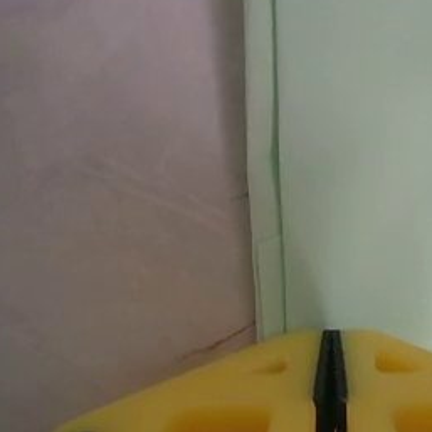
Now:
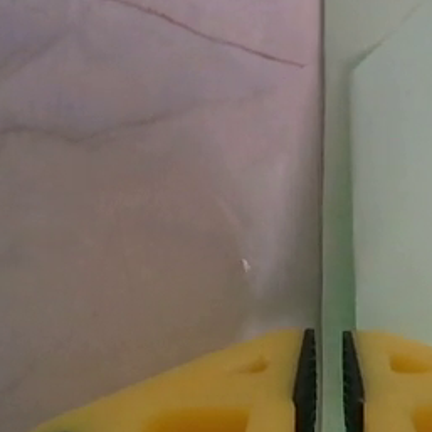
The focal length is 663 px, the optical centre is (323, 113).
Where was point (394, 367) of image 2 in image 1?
on the gripper
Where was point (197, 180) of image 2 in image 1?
[8, 116]
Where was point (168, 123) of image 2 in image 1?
out of view
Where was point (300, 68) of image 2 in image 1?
out of view
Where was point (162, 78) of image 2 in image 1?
out of view
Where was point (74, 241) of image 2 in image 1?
out of view
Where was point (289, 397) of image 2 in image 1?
on the gripper
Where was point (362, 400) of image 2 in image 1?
on the gripper
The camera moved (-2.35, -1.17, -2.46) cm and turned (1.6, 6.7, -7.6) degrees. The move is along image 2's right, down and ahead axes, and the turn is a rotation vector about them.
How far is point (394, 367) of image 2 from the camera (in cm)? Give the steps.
Match in image 1: it moves with the camera, so can't triangulate
Depth by eye ~ 7.7 cm
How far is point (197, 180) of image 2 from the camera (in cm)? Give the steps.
Match in image 1: (8, 116)
Lens distortion: small
Corrected for the turn = (8, 116) rotated by (-1.6, -6.7, 7.6) degrees = (-91, 85)
Parallax in x = -91 - 197 = -288 px
Pixels from centre = -91 - 323 = -414 px
Depth = (focal length * move right - pixels from centre * move ahead) / parallax = (663 * (-2.35) - (-414) * (-2.46)) / (-288) = (-1558.05 - 1018.44) / (-288) = -2576.49 / (-288) = 8.9 cm
